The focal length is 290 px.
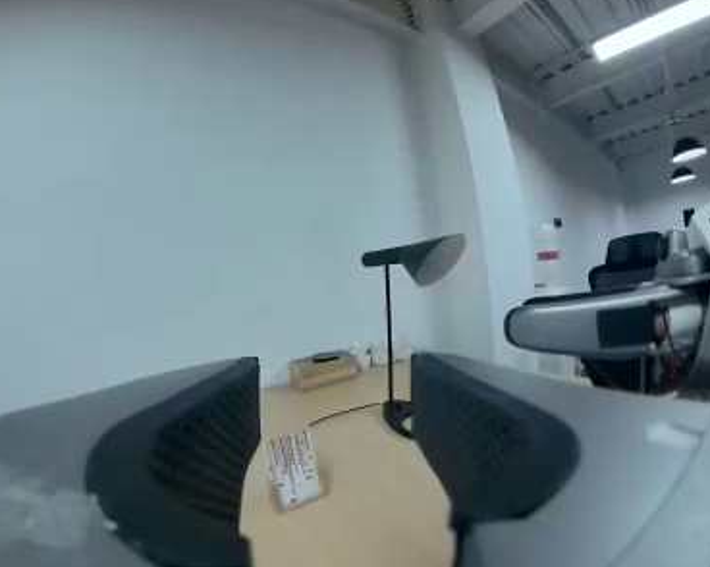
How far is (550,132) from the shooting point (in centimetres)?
274.0

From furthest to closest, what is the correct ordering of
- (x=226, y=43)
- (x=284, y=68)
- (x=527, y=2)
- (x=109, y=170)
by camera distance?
(x=527, y=2) > (x=284, y=68) > (x=226, y=43) > (x=109, y=170)

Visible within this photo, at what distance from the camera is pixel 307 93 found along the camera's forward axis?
1095 mm

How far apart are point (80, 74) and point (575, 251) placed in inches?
161.76

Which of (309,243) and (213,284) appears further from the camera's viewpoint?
(309,243)

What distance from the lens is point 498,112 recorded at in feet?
5.140

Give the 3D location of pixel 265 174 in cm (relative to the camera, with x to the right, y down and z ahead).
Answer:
(-33.8, -40.3, 101.1)

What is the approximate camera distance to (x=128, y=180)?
0.746 m

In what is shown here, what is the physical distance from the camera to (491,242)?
1.404 m

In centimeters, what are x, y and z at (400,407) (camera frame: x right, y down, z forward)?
(12.4, 34.1, 80.4)

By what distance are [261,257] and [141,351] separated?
20.14 inches

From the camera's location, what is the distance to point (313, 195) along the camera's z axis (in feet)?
3.695

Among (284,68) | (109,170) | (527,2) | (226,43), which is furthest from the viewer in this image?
(527,2)

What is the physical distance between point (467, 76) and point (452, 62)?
14.0 cm

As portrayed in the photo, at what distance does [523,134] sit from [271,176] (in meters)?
2.515

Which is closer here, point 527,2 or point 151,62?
point 151,62

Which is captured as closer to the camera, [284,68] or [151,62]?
[151,62]

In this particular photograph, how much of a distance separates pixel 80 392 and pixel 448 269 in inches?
44.53

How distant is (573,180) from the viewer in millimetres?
2999

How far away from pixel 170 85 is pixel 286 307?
37.20 inches

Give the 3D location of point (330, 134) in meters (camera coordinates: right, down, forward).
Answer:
(-0.099, -0.652, 1.164)

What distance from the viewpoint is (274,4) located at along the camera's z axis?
3.187ft

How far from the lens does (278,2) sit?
98.3 centimetres
